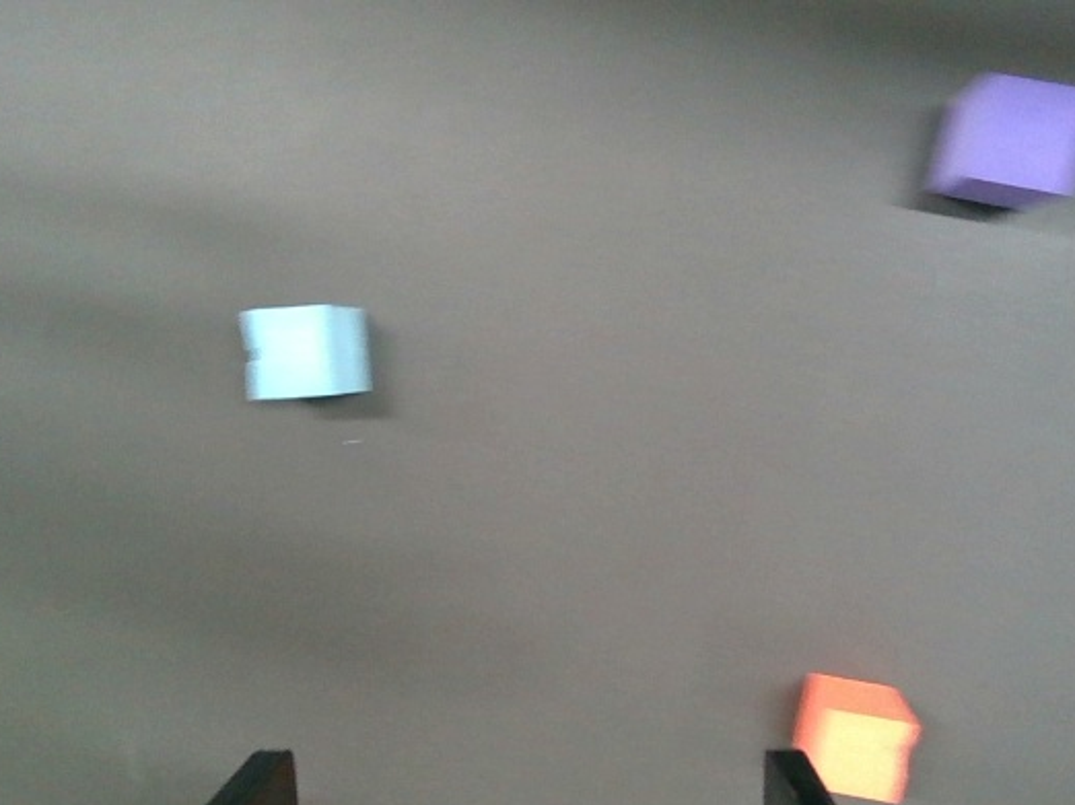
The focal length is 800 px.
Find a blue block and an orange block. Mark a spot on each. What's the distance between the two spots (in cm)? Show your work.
Blue block: at (307, 351), depth ≈ 56.0 cm
Orange block: at (857, 729), depth ≈ 55.6 cm
Gap across the image ≈ 46.9 cm
Depth gap = 56.0 - 55.6 = 0.4 cm
Total distance = √(gap across the image² + depth gap²) = √(46.9² + 0.4²) = 46.9 cm
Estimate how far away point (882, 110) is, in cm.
53.2
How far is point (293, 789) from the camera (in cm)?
16.1
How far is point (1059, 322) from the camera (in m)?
0.545
